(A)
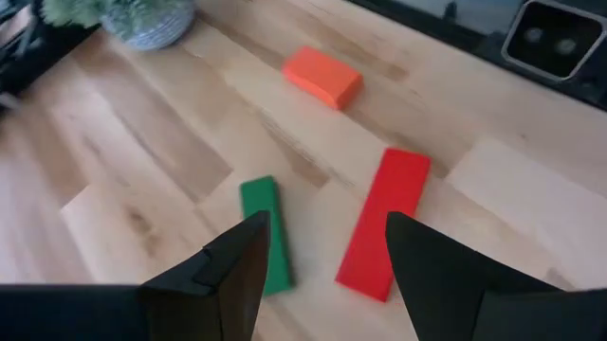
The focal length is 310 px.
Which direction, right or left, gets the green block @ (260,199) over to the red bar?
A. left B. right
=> B
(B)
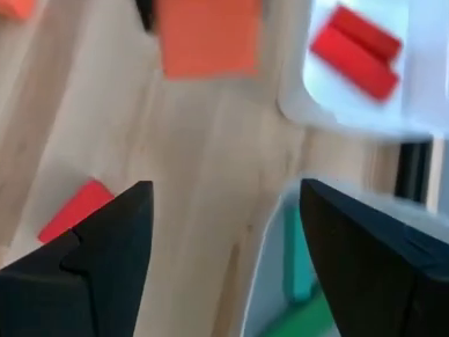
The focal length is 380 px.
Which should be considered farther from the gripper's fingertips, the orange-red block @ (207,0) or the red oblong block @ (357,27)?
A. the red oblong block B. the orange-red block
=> A
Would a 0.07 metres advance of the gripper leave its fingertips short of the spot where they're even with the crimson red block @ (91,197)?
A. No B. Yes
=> B
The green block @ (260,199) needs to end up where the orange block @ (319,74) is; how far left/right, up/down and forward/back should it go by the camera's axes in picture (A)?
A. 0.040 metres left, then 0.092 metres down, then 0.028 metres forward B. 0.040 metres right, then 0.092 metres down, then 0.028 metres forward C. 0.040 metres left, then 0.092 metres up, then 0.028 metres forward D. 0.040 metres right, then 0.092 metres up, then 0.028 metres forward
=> D
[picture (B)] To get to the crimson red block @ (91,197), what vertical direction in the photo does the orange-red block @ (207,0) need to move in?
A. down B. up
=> A
